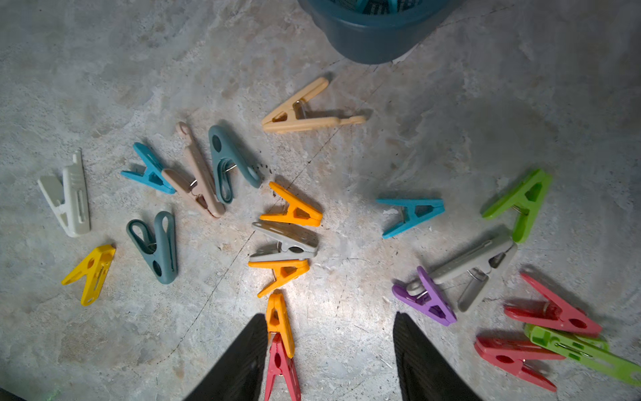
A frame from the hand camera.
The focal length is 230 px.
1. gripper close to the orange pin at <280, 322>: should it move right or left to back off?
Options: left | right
right
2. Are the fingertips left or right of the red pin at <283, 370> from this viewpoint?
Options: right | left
right
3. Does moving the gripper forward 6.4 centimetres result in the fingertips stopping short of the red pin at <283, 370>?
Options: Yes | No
No
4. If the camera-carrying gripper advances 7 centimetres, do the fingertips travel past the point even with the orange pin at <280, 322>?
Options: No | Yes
Yes
